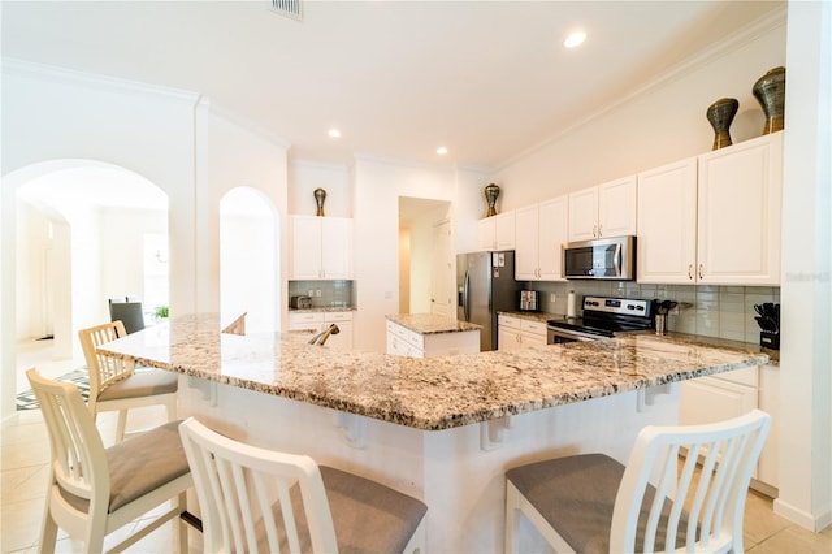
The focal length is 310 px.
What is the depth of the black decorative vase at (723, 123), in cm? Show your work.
Edges: (724, 97), (715, 150)
Physical span ≈ 37.2 cm
Span in pixels = √((724 - 715)² + (150 - 97)²) = 54 px
Distance from the camera = focal length × physical span / span in pixels = 310 × 37.2 / 54 = 213.6 cm
